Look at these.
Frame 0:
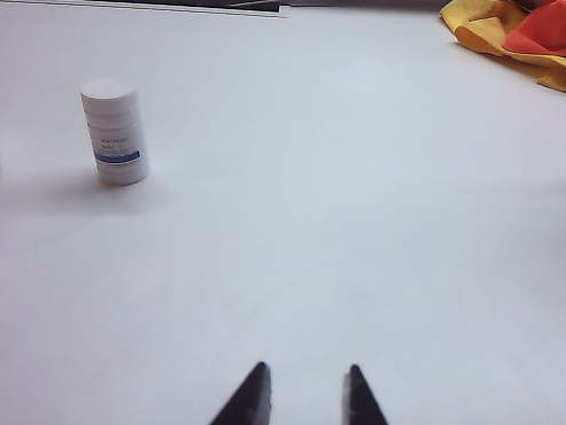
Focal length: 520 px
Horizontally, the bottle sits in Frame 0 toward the left.
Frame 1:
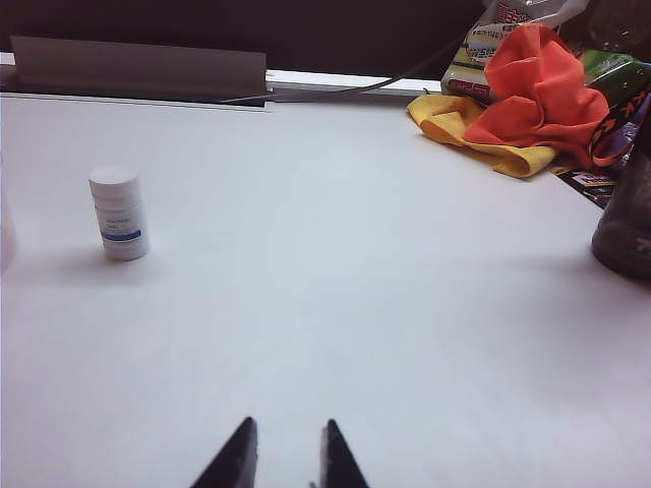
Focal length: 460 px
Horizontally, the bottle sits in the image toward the left.
